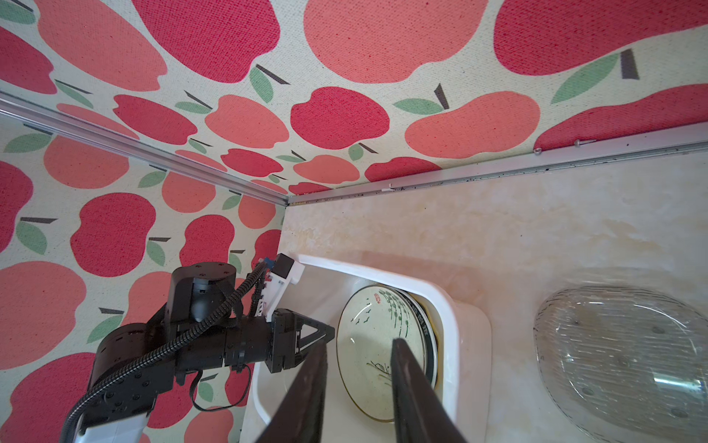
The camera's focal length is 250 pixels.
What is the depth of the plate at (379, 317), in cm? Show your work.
True span ≈ 17.8 cm
Opposite edges: (349, 394), (408, 300)
Apparent span = √((408 − 349)² + (394 − 300)²) = 111 px
Distance from the camera = focal length × true span ÷ apparent span = 250 × 17.8 ÷ 111 = 40.1 cm
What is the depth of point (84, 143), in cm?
56.0
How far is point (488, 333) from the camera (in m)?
0.338
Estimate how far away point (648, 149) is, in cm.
29.9
